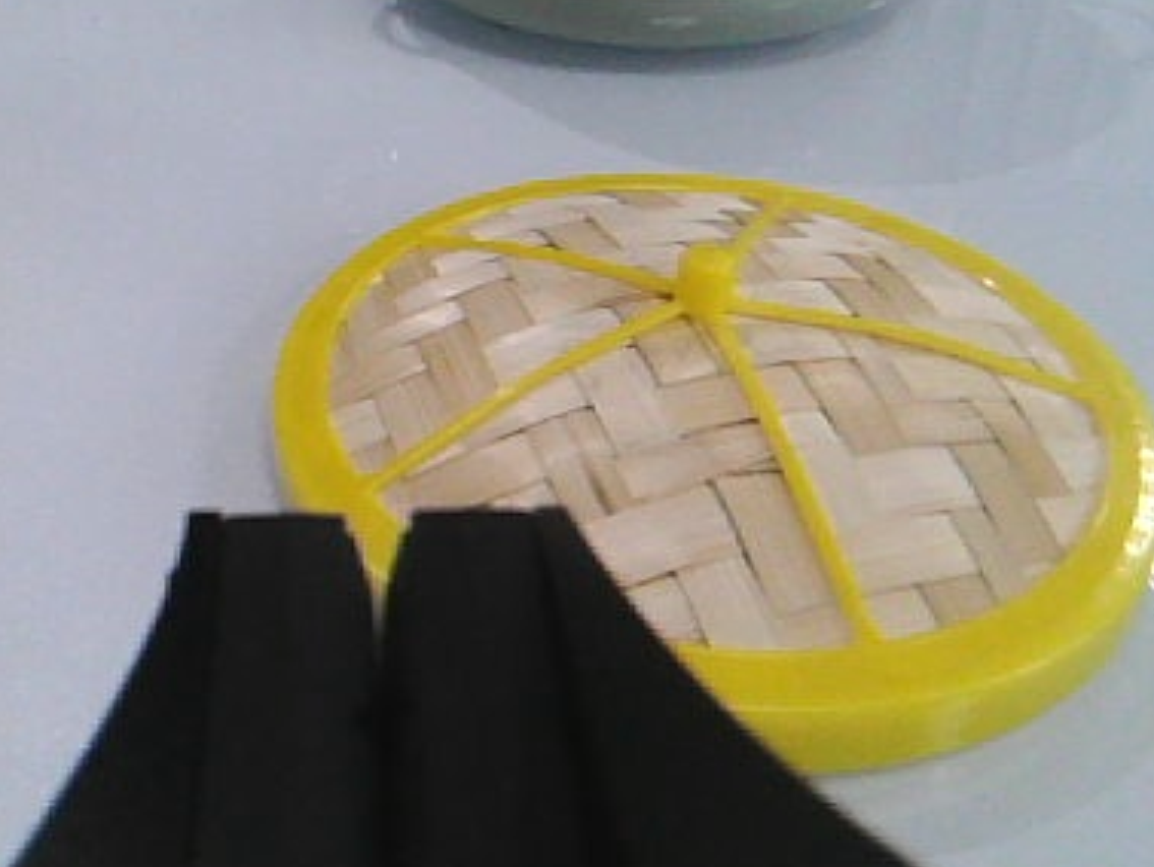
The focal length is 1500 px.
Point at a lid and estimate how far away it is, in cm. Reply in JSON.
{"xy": [856, 465], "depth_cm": 33.7}
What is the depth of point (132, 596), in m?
0.35
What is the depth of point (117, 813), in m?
0.08
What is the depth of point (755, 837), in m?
0.07
